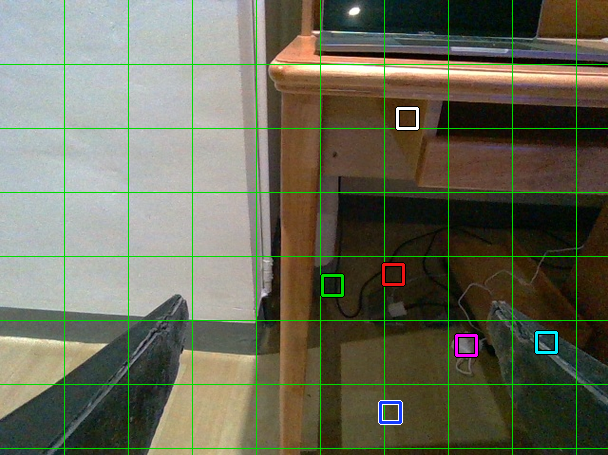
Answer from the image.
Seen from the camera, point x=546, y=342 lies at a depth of 81 millimetres.
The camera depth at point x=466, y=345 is 1003 millimetres.
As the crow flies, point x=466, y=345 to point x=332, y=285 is 404 millimetres.
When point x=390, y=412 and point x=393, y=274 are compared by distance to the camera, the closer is point x=390, y=412.
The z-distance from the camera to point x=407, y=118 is 372 millimetres.
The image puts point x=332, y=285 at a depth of 1169 millimetres.
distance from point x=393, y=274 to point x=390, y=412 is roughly 522 millimetres
